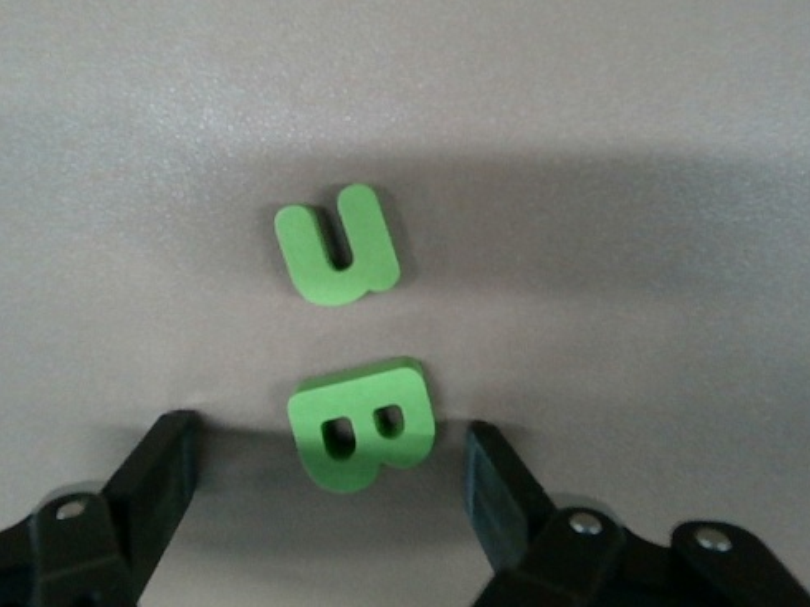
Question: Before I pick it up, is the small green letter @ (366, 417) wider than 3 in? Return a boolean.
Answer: false

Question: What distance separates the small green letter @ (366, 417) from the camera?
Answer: 5.6 in

